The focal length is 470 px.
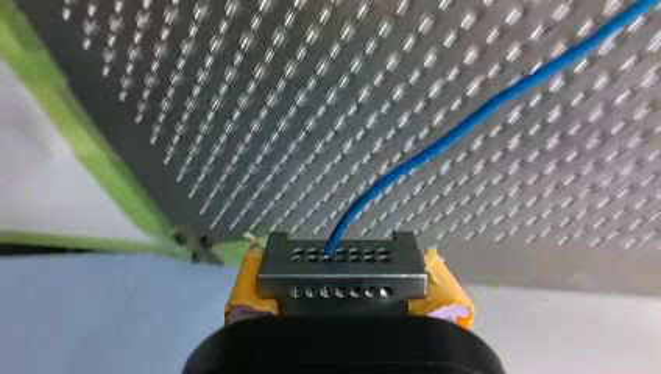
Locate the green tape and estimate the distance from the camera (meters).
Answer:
(70, 117), 0.356 meters

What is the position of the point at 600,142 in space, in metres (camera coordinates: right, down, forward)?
(0.146, -0.031, 0.257)

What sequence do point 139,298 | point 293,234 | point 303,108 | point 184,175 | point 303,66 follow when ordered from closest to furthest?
1. point 303,66
2. point 303,108
3. point 184,175
4. point 293,234
5. point 139,298

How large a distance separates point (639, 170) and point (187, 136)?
28.8 cm

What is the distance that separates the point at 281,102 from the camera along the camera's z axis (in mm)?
291

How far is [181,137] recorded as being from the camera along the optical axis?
1.122 feet

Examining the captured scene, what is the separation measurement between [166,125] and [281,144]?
86 mm

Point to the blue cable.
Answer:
[468,123]

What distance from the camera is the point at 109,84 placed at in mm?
318

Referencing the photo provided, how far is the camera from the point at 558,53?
0.225 meters

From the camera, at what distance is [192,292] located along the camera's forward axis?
541 mm

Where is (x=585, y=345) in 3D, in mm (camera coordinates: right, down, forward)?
(232, 133, 433)

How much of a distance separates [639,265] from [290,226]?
0.841ft

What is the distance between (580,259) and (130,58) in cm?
33.0

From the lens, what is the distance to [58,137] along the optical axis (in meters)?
0.380

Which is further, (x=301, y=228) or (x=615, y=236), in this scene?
(x=301, y=228)

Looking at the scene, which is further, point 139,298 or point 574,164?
point 139,298

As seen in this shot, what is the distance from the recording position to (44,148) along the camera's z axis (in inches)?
15.68

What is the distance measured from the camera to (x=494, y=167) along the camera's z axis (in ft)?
0.944
